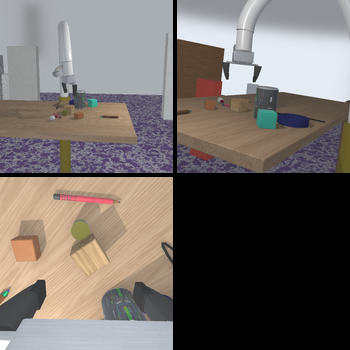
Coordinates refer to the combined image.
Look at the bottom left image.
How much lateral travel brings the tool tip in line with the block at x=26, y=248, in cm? 9.8 centimeters to the left.
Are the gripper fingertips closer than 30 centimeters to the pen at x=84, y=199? Yes.
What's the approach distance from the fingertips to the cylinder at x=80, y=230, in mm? 81 millimeters.
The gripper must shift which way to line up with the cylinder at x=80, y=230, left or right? Left.
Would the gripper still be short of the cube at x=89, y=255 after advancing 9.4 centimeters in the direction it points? No.
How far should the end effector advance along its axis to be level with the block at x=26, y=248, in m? 0.083 meters.
